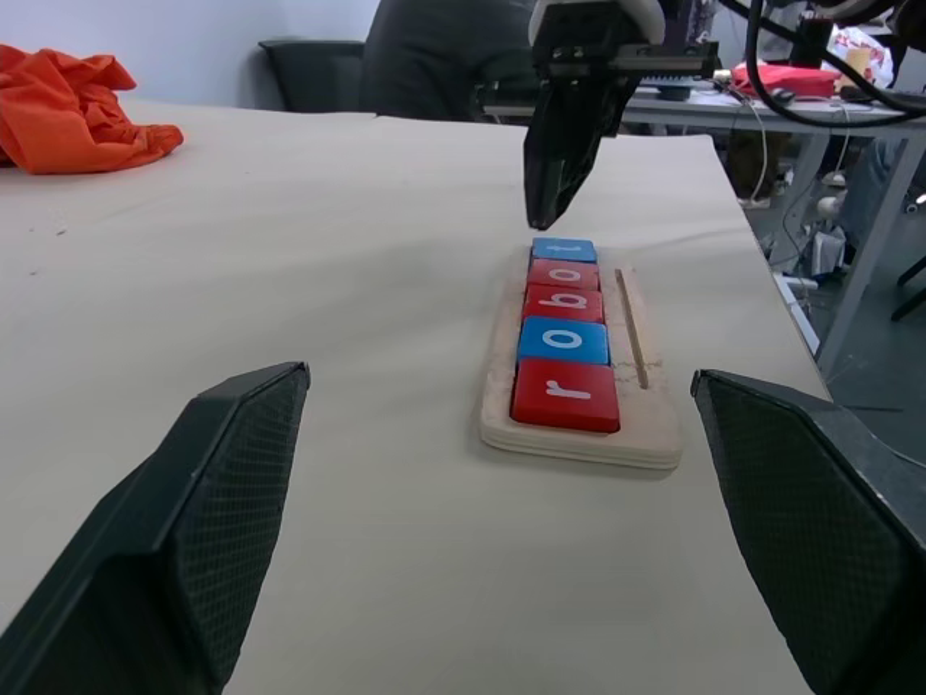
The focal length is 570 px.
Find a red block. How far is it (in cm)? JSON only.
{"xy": [557, 394], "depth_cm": 17.8}
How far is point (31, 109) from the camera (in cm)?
40.3
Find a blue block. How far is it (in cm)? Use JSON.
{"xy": [551, 339], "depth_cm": 20.8}
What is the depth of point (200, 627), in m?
0.061
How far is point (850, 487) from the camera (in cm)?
6.3
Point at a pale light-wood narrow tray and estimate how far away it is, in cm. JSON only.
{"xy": [647, 442], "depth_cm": 16.8}
